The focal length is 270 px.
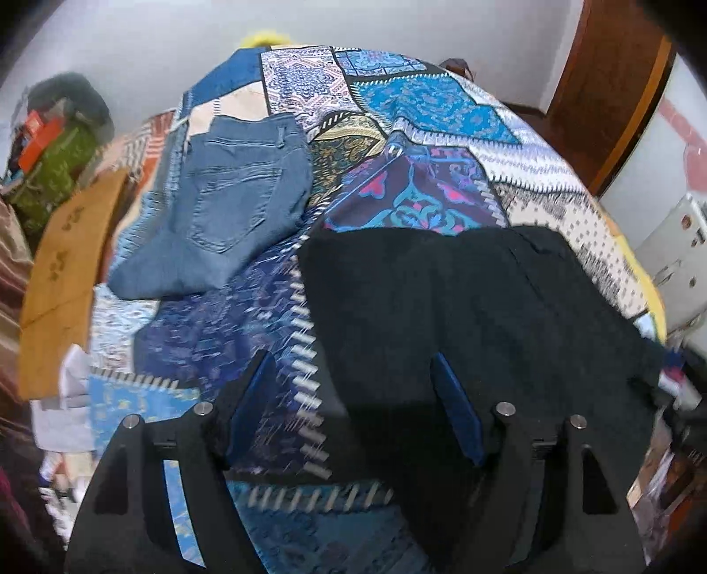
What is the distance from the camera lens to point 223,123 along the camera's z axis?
1.141ft

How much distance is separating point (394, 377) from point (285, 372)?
0.207ft

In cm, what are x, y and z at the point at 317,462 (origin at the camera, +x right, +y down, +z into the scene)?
(-1.9, 8.9, 11.5)

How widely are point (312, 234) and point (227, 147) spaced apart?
0.878 feet

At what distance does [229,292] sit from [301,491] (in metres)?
0.157

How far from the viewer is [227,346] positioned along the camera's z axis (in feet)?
0.578

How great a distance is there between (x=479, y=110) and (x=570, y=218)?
262 millimetres

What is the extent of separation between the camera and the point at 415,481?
0.104m

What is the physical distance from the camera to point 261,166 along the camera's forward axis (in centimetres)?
33.3

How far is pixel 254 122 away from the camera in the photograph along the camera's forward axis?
36.3 centimetres

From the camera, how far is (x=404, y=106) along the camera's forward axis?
13.36 inches

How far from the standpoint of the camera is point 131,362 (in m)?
0.184

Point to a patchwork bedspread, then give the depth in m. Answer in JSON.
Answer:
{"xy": [420, 102], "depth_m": 0.376}

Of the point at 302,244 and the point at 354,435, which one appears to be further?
the point at 302,244

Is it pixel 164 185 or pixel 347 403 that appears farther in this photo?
pixel 164 185

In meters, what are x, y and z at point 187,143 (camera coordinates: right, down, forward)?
(-0.298, -0.252, 0.367)

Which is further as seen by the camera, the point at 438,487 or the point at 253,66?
the point at 253,66

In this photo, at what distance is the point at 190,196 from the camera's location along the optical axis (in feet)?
0.998
